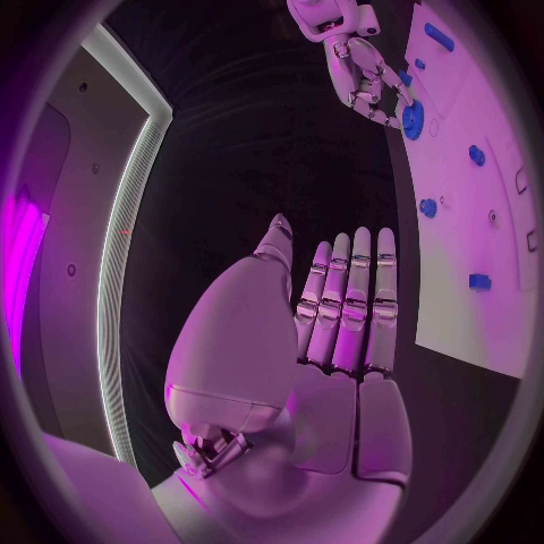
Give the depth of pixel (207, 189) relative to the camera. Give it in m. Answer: 0.771 meters
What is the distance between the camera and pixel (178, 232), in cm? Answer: 78.8 centimeters
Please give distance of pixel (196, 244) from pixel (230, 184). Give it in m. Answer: 0.309 meters
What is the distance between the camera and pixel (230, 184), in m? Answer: 0.740 meters
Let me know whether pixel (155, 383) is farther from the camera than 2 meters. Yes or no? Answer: no
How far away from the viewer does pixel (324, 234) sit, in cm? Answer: 60.8 centimeters
